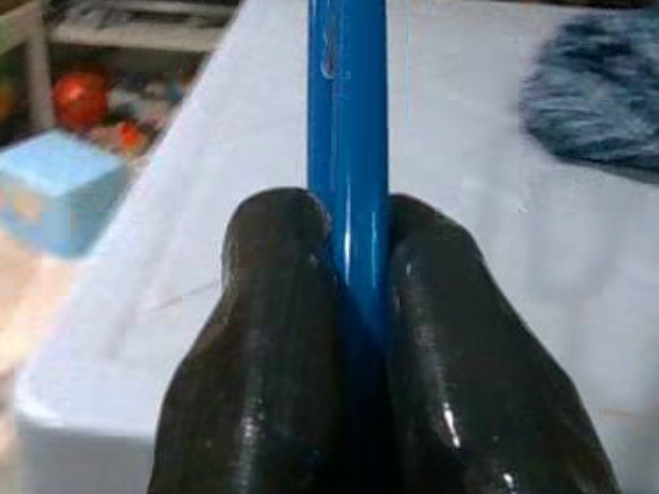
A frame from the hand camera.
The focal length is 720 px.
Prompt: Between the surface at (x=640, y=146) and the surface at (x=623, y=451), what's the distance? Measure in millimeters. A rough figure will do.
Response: Around 237 millimetres, point to point.

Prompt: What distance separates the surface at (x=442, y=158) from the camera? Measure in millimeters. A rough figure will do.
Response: Roughly 437 millimetres.

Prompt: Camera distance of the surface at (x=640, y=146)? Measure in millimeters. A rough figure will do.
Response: About 427 millimetres.

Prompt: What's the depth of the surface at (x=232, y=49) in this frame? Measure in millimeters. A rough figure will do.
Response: 617 millimetres.

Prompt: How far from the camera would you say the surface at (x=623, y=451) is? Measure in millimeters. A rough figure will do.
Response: About 247 millimetres.

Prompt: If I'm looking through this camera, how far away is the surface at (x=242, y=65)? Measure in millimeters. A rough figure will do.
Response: 577 millimetres, roughly.

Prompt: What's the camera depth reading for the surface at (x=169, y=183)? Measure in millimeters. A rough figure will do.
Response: Roughly 380 millimetres.

